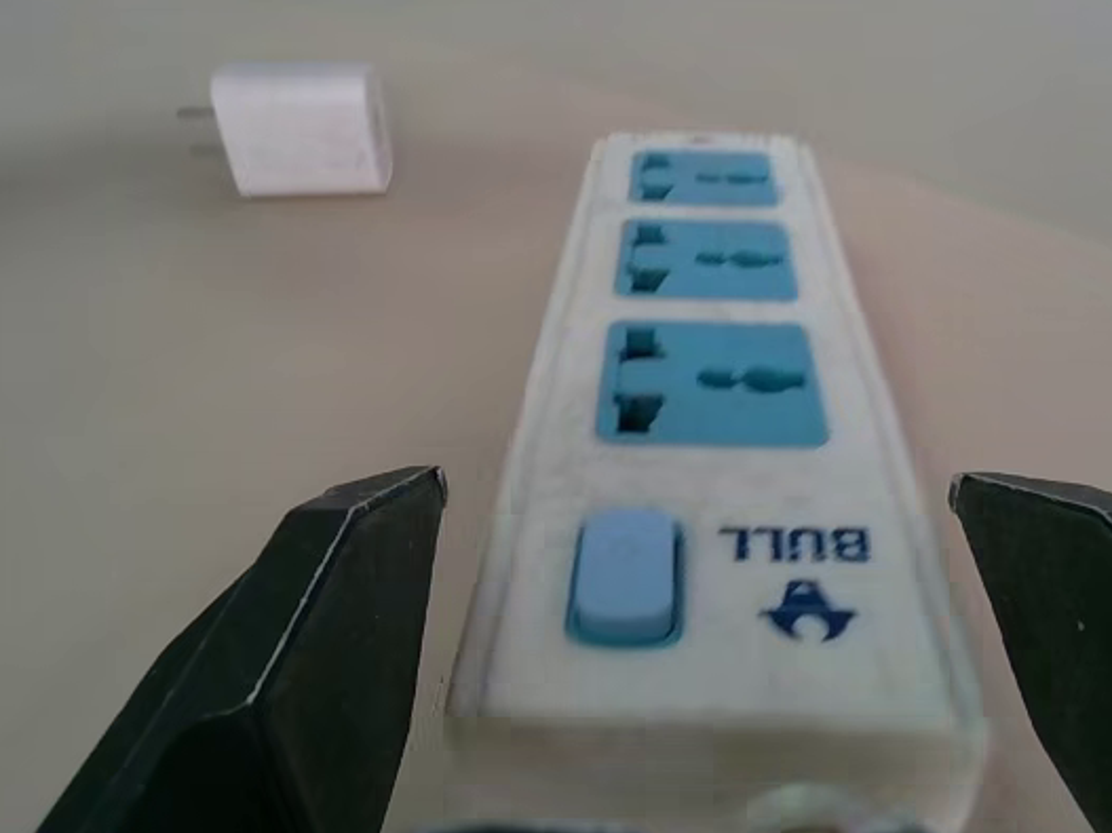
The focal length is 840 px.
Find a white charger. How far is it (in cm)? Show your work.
Pixel: (304, 129)
Edge pixels: (219, 131), (385, 126)
Size in the image = √((385 - 219)² + (131 - 126)²) = 166 px
Real size ≈ 4.9 cm
Depth = focal length · real size / size in the image = 840 · 4.9 / 166 = 24.8 cm
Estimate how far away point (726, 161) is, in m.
0.215
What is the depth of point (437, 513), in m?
0.105
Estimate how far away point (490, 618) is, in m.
0.095
